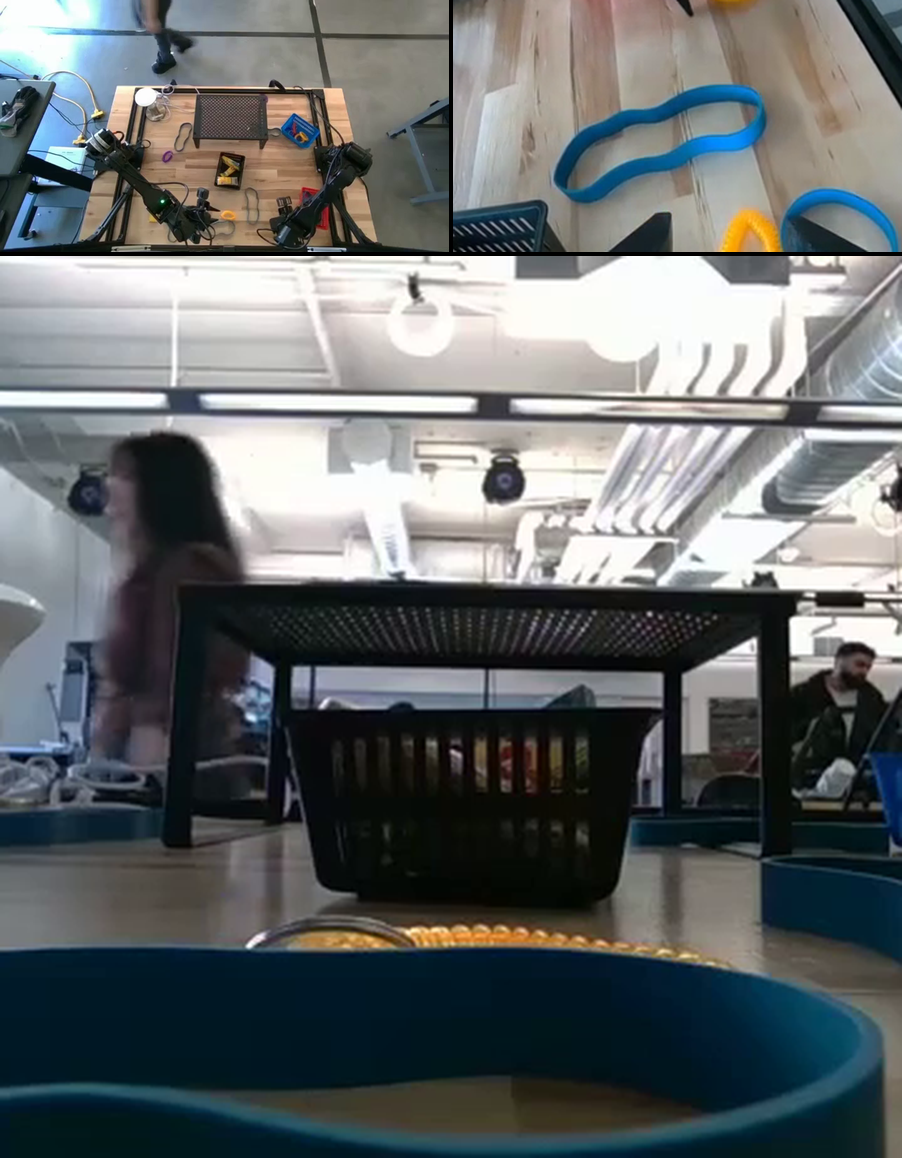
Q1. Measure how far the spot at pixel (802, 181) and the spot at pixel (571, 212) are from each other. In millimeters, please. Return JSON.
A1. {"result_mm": 156}

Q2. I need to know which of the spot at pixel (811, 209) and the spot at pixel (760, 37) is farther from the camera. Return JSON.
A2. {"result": "spot at pixel (760, 37)"}

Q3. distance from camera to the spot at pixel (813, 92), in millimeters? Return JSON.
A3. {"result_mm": 288}

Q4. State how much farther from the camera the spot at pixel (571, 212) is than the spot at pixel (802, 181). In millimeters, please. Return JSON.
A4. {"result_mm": 40}

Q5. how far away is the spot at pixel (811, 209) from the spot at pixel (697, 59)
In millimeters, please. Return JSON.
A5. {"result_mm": 156}

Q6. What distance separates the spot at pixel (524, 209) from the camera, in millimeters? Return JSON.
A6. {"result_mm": 235}

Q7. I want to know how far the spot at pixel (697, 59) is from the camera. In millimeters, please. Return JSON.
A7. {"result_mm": 342}

